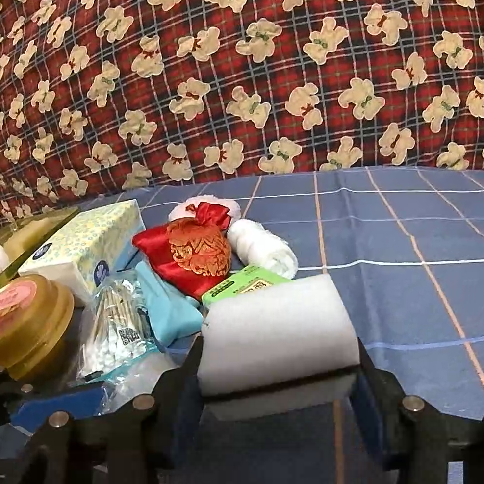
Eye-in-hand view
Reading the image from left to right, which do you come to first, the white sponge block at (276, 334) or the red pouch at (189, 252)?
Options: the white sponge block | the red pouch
the red pouch
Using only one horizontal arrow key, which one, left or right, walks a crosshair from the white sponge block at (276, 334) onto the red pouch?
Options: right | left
left
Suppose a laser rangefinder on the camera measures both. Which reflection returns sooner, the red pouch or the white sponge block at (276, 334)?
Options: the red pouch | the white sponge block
the white sponge block
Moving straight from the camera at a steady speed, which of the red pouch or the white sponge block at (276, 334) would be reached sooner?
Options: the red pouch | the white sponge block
the white sponge block
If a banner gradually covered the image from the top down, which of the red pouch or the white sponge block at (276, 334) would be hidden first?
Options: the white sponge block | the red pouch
the red pouch
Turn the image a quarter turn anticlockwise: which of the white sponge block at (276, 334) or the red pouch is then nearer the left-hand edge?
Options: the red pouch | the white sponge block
the red pouch
